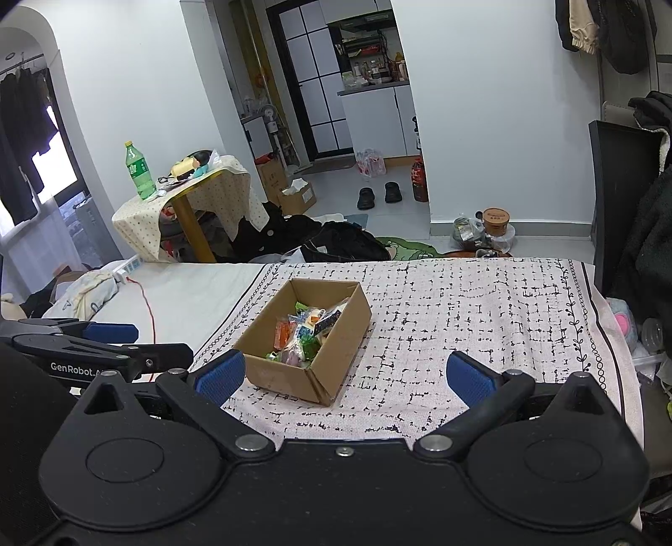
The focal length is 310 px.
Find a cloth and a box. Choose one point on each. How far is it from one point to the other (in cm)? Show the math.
Cloth: pixel (225, 192), depth ≈ 139.0 cm
Box: pixel (318, 384), depth ≈ 42.5 cm
Gap in the image plane ≈ 77.1 cm
Depth gap = 139.0 − 42.5 = 96.5 cm
Total distance = √(gap in the image plane² + depth gap²) = √(77.1² + 96.5²) = 123.5 cm
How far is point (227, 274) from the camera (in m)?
0.880
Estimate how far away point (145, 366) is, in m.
0.153
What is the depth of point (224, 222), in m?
1.490
